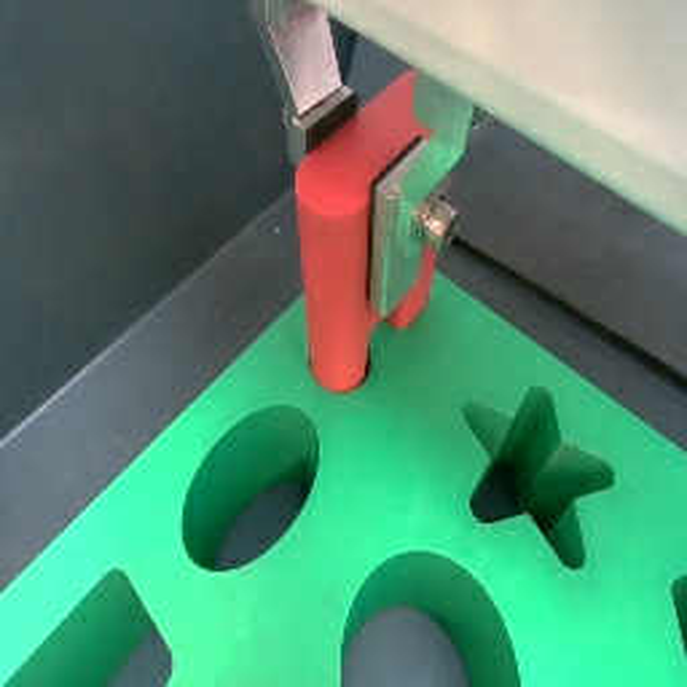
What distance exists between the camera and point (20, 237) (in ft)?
0.67

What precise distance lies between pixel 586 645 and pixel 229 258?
0.25 metres

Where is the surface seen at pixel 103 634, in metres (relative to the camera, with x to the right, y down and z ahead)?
(-0.082, 0.077, 0.146)

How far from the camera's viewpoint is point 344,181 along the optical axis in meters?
0.12

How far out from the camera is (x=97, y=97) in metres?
0.21

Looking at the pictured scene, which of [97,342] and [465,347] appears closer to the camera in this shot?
[465,347]

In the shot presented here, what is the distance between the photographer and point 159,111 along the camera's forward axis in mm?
239

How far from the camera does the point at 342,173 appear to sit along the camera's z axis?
0.12m

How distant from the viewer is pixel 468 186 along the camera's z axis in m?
0.28

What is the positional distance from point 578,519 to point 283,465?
120 millimetres

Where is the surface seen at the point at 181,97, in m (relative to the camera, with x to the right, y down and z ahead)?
(-0.091, -0.109, 0.246)

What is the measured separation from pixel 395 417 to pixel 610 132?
0.12 meters

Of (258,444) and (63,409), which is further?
(63,409)

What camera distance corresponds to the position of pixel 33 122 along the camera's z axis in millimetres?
197

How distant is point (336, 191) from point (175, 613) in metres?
0.11

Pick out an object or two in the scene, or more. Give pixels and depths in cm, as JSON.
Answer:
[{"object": "star", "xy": [527, 457], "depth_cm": 19.1}]

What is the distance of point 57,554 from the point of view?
5.44 inches

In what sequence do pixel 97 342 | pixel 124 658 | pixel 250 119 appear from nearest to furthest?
pixel 124 658 < pixel 97 342 < pixel 250 119
